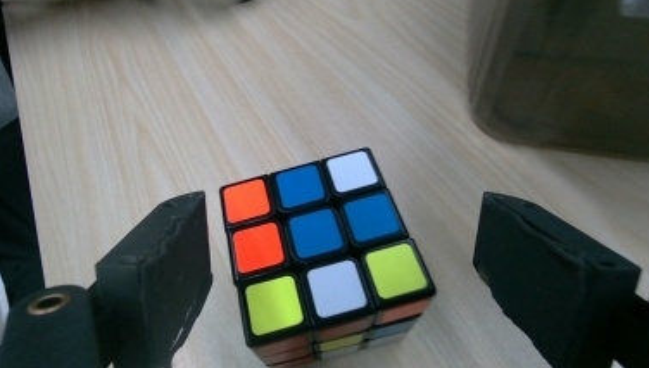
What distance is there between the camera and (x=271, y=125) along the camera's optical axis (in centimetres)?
22.2

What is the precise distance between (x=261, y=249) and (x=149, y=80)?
0.189 metres

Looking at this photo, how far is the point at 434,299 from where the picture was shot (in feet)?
0.531

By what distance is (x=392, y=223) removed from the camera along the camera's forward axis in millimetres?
118

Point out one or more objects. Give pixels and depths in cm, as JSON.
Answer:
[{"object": "cube", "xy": [328, 247], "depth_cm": 11.5}]

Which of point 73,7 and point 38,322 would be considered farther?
point 73,7

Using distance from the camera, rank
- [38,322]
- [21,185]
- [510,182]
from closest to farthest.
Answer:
1. [38,322]
2. [510,182]
3. [21,185]

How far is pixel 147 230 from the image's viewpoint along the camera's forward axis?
0.244 feet

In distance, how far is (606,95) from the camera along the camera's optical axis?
16.6 cm

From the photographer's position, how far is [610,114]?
0.573 ft

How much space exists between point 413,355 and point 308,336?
6.5 cm

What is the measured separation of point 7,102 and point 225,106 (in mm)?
1346

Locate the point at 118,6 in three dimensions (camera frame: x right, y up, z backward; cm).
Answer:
(-17.1, 14.7, -30.2)

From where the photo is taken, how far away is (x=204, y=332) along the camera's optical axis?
15.7 cm

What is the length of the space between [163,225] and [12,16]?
353mm

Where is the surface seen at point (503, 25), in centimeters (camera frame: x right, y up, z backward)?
(7.5, 6.7, -16.1)

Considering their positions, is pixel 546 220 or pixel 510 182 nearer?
pixel 546 220

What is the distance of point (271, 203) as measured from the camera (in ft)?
0.411
